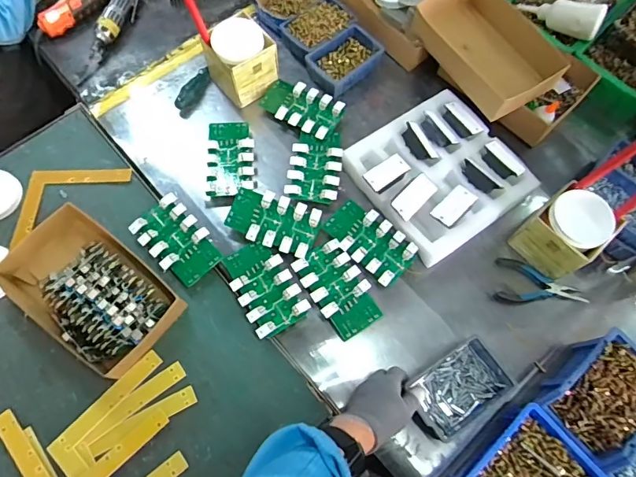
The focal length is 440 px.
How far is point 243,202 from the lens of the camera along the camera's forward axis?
772 mm

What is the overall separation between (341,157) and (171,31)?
0.47 meters

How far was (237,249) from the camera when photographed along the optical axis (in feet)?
2.51

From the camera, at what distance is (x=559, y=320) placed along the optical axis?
751mm

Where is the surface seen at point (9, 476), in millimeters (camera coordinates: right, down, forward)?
(-441, 341, 628)

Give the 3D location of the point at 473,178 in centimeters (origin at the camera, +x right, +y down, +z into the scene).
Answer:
(27.5, -10.7, 77.7)

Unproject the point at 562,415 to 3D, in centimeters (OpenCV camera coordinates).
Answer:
(36.0, 26.2, 64.7)

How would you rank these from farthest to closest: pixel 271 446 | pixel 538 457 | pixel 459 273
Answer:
pixel 459 273, pixel 538 457, pixel 271 446

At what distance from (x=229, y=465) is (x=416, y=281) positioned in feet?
1.37

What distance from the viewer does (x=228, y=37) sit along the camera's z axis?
0.84 metres

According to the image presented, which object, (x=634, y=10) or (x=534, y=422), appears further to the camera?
(x=634, y=10)

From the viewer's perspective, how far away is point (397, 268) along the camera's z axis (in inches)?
29.25

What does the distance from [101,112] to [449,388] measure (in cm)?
81.0

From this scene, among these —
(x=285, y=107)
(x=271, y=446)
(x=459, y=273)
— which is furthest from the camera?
(x=285, y=107)

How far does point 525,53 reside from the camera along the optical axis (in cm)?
82.8

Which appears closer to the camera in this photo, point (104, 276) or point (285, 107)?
point (104, 276)

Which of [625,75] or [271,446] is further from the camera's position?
[625,75]

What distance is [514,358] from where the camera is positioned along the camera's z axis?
2.412ft

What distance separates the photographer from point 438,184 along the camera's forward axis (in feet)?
2.57

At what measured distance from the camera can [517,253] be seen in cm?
79.2

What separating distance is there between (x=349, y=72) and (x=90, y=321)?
2.123 feet

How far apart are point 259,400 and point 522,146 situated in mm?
681

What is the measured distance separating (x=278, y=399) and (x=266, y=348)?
8.1 cm
